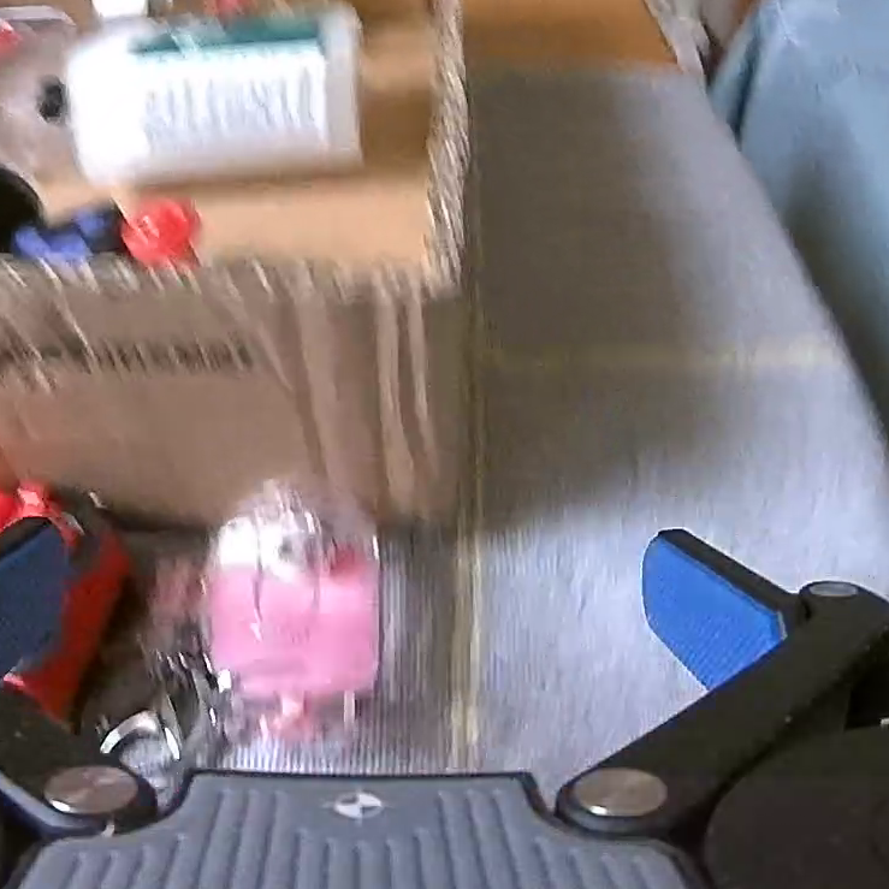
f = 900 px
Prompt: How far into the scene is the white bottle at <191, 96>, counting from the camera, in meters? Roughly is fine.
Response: Approx. 0.24 m.

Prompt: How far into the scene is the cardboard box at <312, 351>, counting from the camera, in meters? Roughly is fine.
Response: Approx. 0.15 m.

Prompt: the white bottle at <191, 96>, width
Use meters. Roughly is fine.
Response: Approx. 0.04 m.

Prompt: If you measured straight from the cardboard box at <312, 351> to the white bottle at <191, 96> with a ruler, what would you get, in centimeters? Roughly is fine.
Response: Approx. 11 cm.

